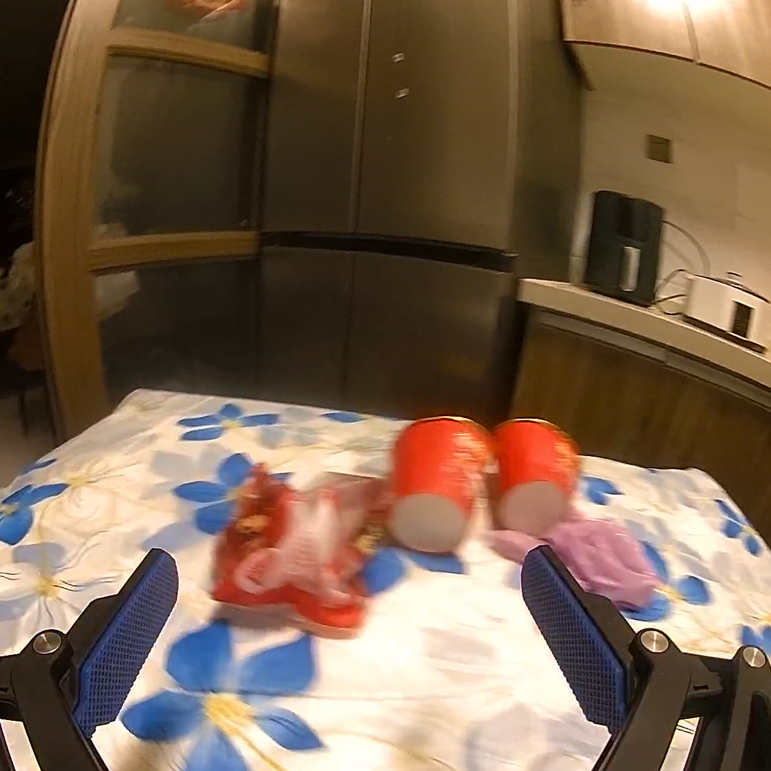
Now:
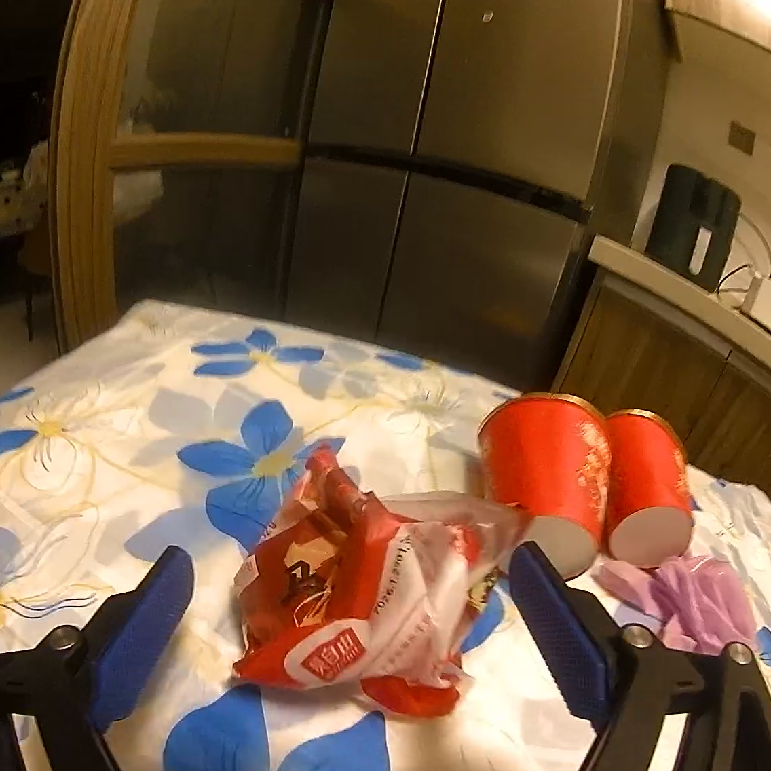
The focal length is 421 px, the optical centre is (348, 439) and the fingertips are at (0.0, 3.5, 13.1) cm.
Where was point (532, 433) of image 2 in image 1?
[417, 445]
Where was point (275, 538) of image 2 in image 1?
[234, 520]
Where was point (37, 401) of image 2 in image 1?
[63, 466]
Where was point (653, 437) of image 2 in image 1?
[530, 434]
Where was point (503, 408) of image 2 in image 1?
[402, 433]
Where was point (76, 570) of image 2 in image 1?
[107, 561]
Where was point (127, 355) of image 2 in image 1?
[128, 431]
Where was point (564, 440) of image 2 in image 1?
[438, 445]
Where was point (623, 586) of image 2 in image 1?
[511, 547]
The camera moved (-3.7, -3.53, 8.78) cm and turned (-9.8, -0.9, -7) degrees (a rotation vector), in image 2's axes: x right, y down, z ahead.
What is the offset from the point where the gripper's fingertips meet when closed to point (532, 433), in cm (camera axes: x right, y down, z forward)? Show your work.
In image 1: (417, 445)
Lens distortion: too large to triangulate
Depth by eye ≈ 19.3 cm
Right of the camera ≈ 9.0 cm
Down from the camera ≈ -0.3 cm
From the fingertips = (right, down, depth) - fingertips = (9.0, -0.3, 19.3) - (0.0, 3.5, 13.1) = (9.0, -3.8, 6.2) cm
Between the fingers? no
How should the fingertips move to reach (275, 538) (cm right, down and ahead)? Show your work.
In image 1: (234, 520)
Lens distortion: small
Corrected for the turn = (234, 520) rotated by (9.8, 0.9, 7) degrees = (238, 433)
Disparity in y = 433 - 538 = -105 px
Pixels from centre = 433 - 439 = -6 px
Depth = (focal length * move down - pixels from centre * move ahead) / disparity = (421 * (-3.53) - (-6) * 8.78) / (-105) = (-1486.13 - (-52.68)) / (-105) = -1433.45 / (-105) = 13.7 cm
Right of the camera = (x - centre x) * depth / focal length = (275 - 348) * 13.7 / 421 = -2.4 cm
Down from the camera = (y - centre y) * depth / focal length = (538 - 439) * 13.7 / 421 = 3.2 cm
From the fingertips = (right, down, depth) - fingertips = (-2.4, 3.2, 13.7) - (0.0, 3.5, 13.1) = (-2.4, -0.3, 0.6) cm
Between the fingers? maybe
